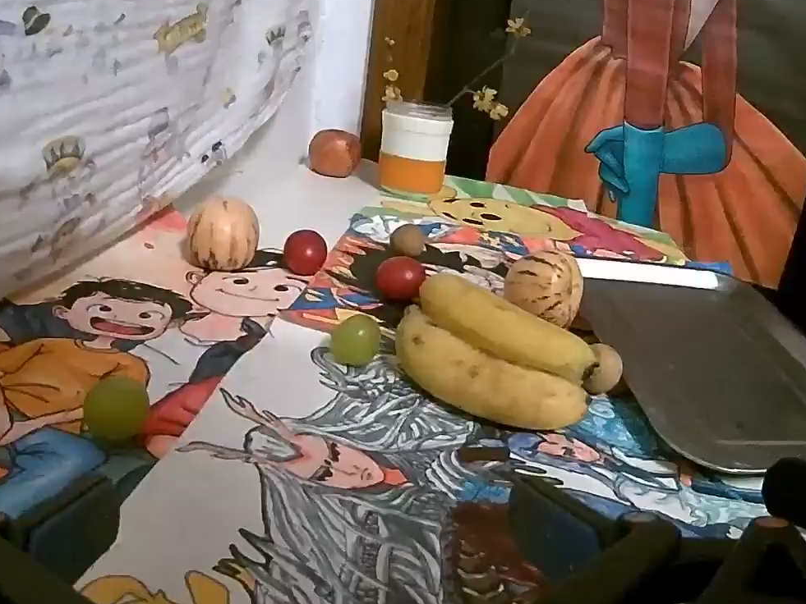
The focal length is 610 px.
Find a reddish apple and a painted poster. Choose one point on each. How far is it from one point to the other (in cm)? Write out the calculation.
Reddish apple: pixel (333, 149), depth ≈ 72.8 cm
Painted poster: pixel (660, 36), depth ≈ 79.5 cm
Offset across the image ≈ 60.5 cm
Depth offset = 79.5 - 72.8 = 6.7 cm
Straight-line distance = √(offset across the image² + depth offset²) = √(60.5² + 6.7²) = 60.9 cm
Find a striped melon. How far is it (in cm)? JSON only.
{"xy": [545, 287], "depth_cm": 35.6}
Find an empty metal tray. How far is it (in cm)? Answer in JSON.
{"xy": [734, 372], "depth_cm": 34.7}
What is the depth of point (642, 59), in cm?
82.0
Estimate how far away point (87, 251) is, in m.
0.361
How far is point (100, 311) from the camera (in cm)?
33.6
